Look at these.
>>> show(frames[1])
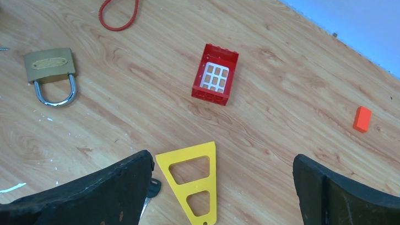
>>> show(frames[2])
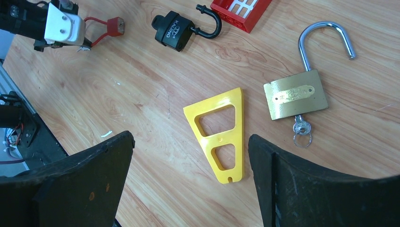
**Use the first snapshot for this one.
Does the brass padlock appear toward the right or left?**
Left

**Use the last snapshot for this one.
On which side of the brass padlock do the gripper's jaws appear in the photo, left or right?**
Left

